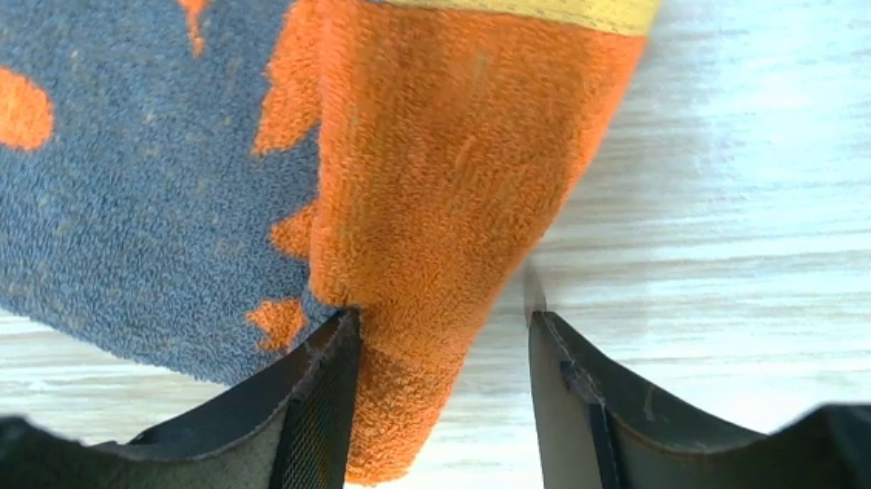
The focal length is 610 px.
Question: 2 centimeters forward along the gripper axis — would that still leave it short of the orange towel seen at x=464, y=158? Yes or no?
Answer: No

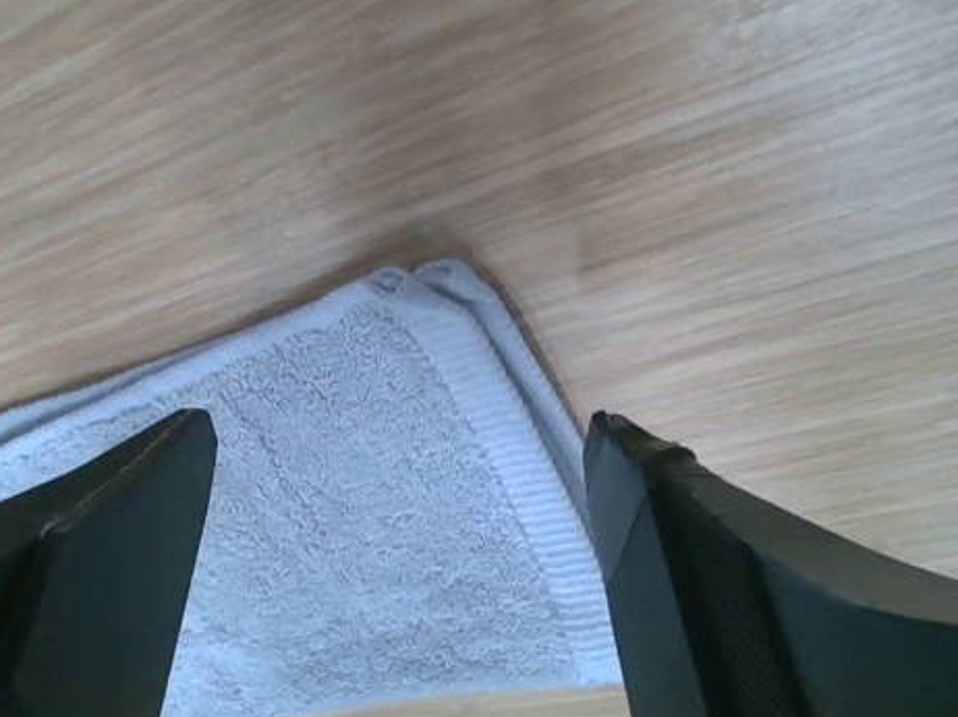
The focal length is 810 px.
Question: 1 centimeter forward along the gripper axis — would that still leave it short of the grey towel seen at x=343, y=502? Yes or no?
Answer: Yes

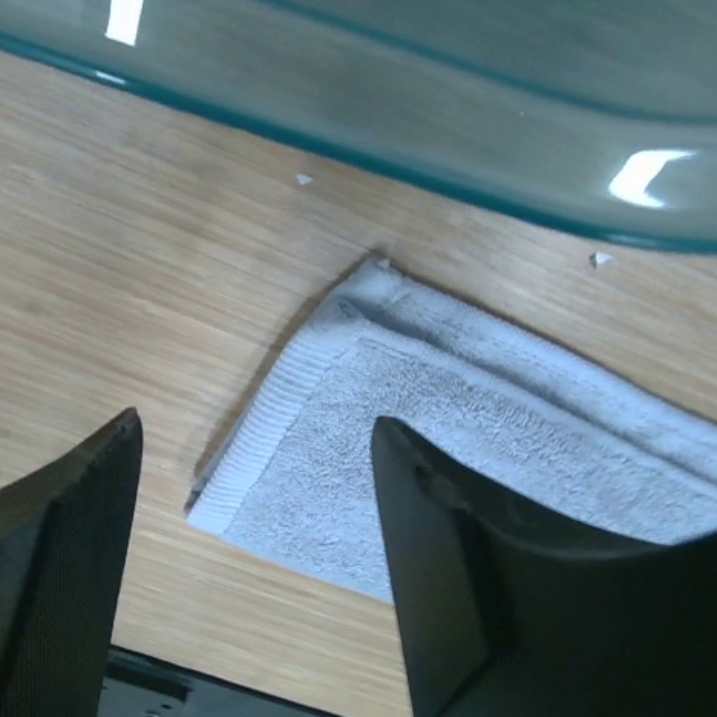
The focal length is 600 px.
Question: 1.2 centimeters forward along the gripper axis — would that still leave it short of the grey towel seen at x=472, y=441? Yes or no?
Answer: Yes

